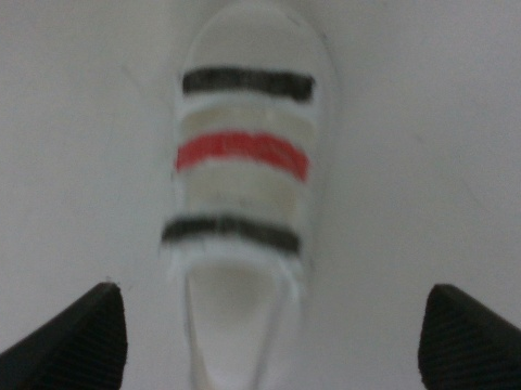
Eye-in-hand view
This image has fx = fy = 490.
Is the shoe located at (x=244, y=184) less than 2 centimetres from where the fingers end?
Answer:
no
